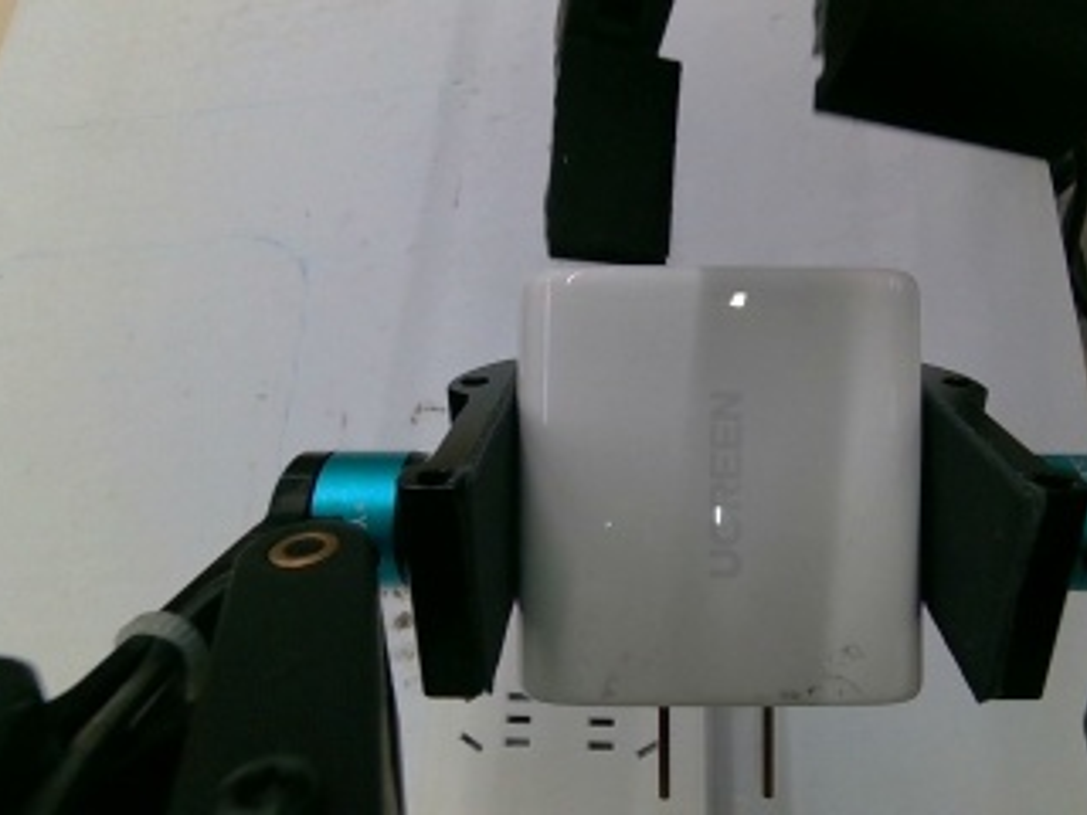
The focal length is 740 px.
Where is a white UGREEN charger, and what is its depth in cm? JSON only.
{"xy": [718, 392], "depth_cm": 7.8}
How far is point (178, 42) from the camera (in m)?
0.369
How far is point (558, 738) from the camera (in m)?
0.217
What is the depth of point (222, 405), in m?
0.301
